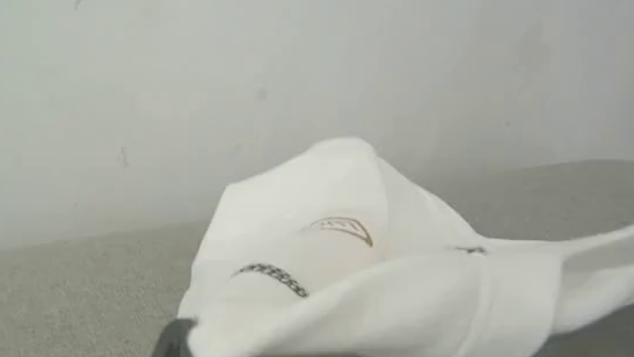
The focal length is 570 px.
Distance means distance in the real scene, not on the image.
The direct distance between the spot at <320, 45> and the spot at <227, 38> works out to 8.8 cm.
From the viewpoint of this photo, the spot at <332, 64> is 53.9 cm away.
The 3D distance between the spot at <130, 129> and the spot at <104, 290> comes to 21.4 cm.
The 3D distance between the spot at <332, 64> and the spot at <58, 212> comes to 28.1 cm.
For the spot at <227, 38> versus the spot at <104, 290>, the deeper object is the spot at <227, 38>.
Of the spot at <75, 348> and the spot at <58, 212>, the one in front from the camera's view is the spot at <75, 348>.
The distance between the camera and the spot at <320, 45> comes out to 52.2 cm.
